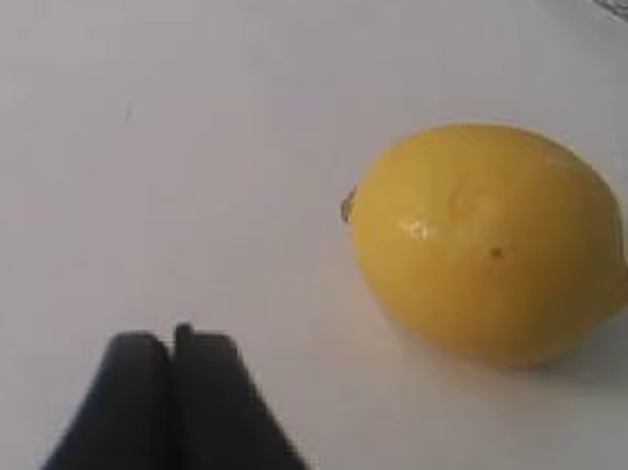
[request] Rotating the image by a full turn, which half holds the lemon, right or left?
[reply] right
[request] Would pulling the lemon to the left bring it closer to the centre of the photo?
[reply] yes
